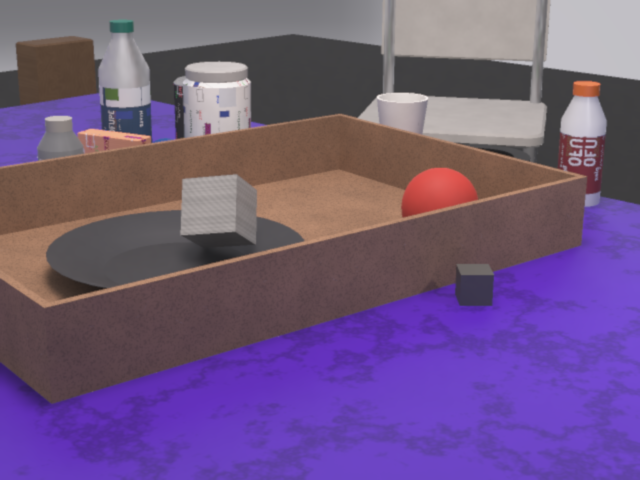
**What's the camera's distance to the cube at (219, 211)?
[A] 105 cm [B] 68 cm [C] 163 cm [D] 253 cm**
A

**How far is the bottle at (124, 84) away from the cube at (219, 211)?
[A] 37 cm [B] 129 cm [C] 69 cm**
A

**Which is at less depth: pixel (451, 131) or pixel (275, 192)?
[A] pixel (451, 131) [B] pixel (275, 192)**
B

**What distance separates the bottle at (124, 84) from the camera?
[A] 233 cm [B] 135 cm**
B

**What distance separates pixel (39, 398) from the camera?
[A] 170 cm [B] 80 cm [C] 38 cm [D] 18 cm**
B

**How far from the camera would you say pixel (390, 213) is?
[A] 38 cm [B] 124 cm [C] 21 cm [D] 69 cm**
B

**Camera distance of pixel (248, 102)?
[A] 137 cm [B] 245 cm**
A

